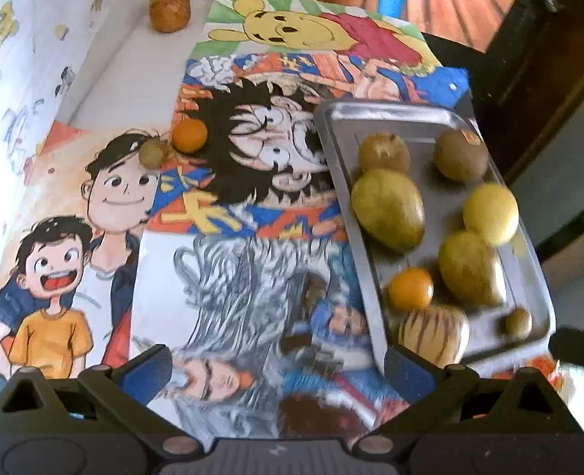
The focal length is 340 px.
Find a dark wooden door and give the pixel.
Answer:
[546,44]

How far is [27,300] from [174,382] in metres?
0.143

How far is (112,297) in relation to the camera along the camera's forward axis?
22.1cm

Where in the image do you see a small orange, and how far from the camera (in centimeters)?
(190, 136), 28.4 centimeters

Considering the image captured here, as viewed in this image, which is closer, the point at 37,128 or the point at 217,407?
the point at 217,407

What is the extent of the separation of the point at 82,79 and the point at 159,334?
0.316 m

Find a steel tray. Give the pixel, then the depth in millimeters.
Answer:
(370, 288), 240 millimeters

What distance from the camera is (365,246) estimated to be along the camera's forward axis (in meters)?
0.257

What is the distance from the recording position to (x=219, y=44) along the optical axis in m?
0.402

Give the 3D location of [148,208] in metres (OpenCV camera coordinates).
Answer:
(-0.119, -0.026, 0.262)

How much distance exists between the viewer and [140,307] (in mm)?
215

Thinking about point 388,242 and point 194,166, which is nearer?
point 388,242

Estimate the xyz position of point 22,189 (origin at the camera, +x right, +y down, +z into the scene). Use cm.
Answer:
(-22.5, -4.7, 21.2)

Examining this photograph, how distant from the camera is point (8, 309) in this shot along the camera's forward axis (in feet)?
0.630

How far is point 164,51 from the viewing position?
0.388 metres

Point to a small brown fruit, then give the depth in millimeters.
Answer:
[152,153], 268 millimeters

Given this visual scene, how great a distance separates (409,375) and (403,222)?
15.2 centimetres

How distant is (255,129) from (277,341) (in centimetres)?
20.8

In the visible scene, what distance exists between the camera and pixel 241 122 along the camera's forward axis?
32.5 centimetres

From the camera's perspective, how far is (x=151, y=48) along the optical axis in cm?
38.9

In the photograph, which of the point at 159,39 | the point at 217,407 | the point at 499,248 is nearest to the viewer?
the point at 217,407
